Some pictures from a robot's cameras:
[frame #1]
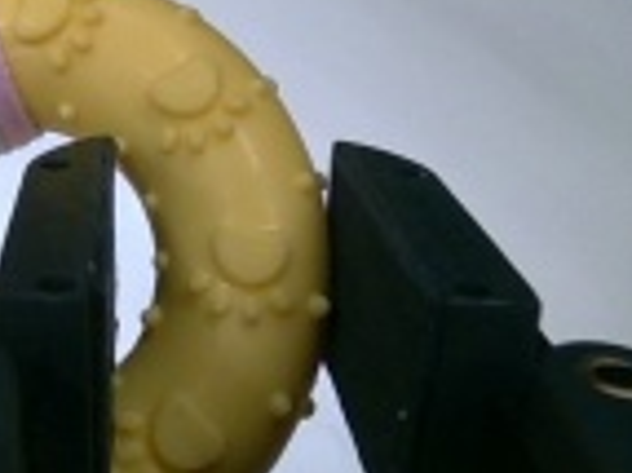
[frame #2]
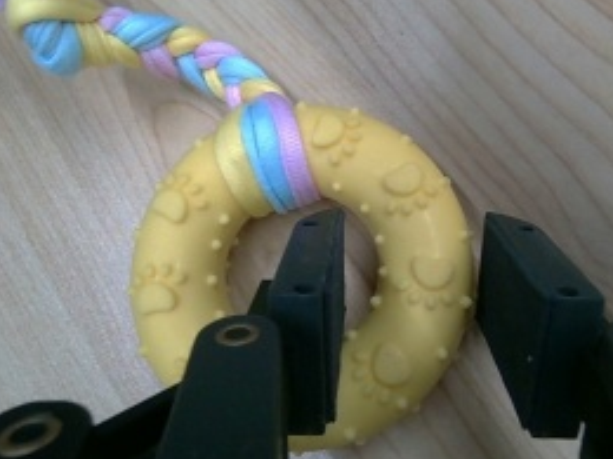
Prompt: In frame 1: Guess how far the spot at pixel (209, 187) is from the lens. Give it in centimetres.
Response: 9.6cm.

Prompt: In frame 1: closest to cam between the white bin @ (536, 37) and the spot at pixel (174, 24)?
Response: The spot at pixel (174, 24).

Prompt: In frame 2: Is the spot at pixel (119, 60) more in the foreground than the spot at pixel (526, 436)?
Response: No.

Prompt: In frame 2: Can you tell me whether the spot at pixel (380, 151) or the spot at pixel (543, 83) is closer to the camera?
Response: The spot at pixel (380, 151).

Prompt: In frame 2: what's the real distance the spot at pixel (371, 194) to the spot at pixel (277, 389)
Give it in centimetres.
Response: 4.2cm.

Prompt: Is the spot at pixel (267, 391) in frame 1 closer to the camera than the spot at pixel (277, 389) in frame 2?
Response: No.

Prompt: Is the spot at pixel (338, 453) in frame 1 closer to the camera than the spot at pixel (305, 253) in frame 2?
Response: No.

